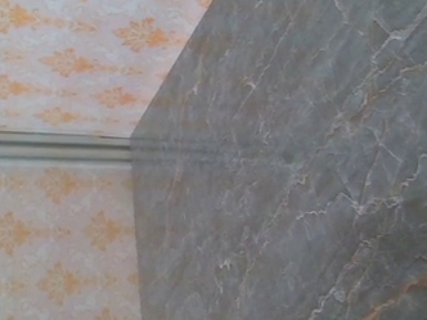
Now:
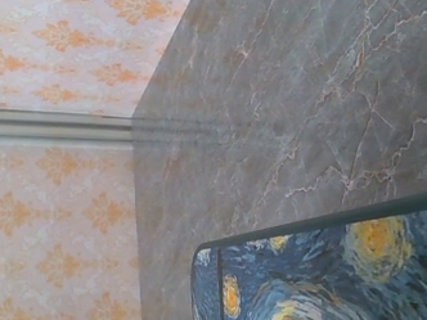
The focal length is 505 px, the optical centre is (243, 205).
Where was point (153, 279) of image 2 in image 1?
[156, 295]
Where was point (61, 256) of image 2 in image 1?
[61, 274]
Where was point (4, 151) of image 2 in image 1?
[4, 171]
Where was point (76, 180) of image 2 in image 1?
[75, 199]
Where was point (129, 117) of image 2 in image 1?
[127, 137]
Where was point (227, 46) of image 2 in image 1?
[233, 77]
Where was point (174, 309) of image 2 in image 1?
out of view
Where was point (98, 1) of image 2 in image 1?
[105, 31]
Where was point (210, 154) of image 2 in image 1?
[217, 177]
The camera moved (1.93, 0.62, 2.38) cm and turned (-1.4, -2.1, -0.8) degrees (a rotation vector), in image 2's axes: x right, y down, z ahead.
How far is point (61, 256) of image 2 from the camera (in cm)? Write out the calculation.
Same point in image 1: (61, 274)
Lens distortion: small
Without the rotation = (61, 274) rotated by (1.4, 2.1, 0.8) degrees = (81, 258)
Disparity in x = 81 - 61 = 20 px
Pixels from centre = 81 - 243 = -162 px
Depth = (focal length × move right - pixels from centre × move ahead) / disparity = (505 × 1.93 - (-162) × 2.38) / 20 = (974.65 - (-385.56)) / 20 = 1360.21 / 20 = 68.0 cm
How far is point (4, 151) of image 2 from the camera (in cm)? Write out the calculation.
Same point in image 1: (4, 171)
Lens distortion: small
Without the rotation = (4, 171) rotated by (1.4, 2.1, 0.8) degrees = (26, 156)
Disparity in x = 26 - 4 = 22 px
Pixels from centre = 26 - 243 = -217 px
Depth = (focal length × move right - pixels from centre × move ahead) / disparity = (505 × 1.93 - (-217) × 2.38) / 22 = (974.65 - (-516.46)) / 22 = 1491.11 / 22 = 67.8 cm
